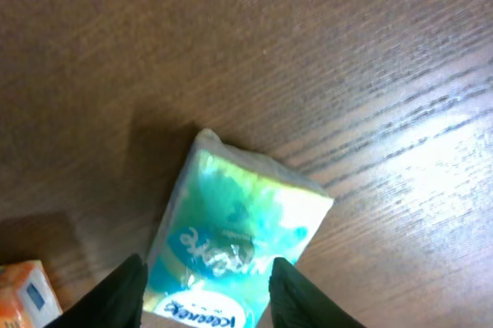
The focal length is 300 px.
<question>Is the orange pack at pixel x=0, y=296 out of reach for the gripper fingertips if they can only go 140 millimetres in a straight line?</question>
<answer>no</answer>
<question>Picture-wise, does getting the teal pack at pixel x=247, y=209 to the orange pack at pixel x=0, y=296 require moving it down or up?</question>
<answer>down</answer>
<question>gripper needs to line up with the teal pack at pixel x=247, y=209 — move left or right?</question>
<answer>right</answer>
